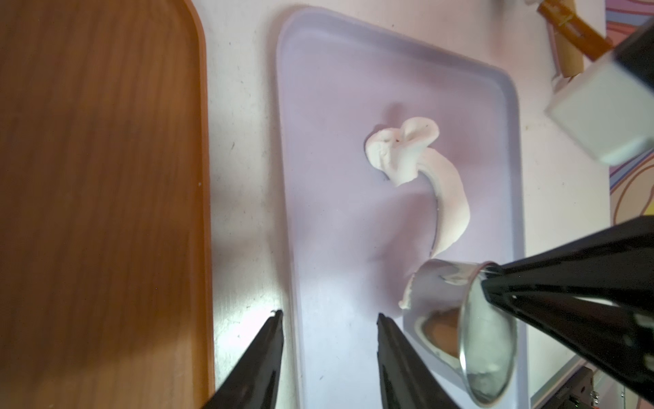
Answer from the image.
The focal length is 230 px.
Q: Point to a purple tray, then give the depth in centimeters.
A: (318,141), 15.0 cm
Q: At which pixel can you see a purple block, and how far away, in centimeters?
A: The camera can't see the purple block from here.
